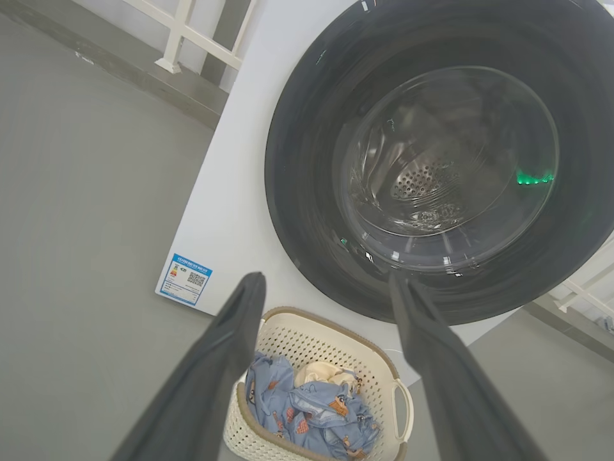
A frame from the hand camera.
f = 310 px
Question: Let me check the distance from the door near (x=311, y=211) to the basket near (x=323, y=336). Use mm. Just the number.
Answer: 278

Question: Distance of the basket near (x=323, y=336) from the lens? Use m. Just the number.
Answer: 0.61

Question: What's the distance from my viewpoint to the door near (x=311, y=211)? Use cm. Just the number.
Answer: 45

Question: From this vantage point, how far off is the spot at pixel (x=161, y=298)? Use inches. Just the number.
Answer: 24

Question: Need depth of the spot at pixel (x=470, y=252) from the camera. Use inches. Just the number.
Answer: 19

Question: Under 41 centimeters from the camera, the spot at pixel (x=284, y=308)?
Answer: no

